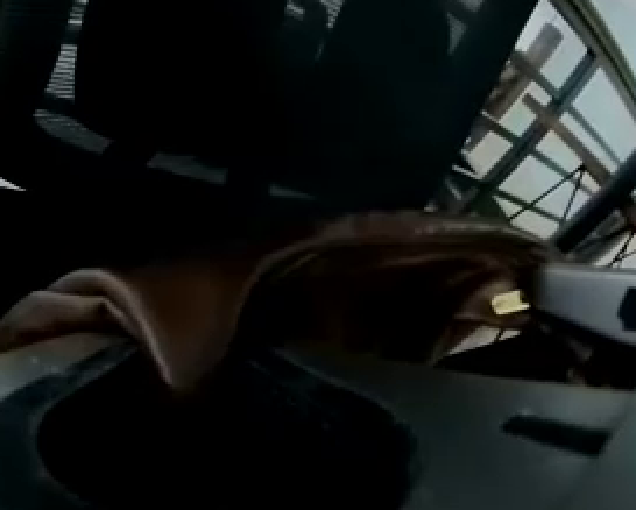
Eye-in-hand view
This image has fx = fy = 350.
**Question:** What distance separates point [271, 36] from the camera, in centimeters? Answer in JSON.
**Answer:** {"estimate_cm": 22}

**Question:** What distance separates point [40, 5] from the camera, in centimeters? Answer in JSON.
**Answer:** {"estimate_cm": 13}

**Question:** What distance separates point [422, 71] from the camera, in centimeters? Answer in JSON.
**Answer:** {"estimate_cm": 30}

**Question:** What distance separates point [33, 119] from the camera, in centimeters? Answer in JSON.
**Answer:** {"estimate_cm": 18}

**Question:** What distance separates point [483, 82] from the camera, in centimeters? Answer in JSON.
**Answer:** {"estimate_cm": 34}

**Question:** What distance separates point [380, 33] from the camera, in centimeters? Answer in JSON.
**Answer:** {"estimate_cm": 26}

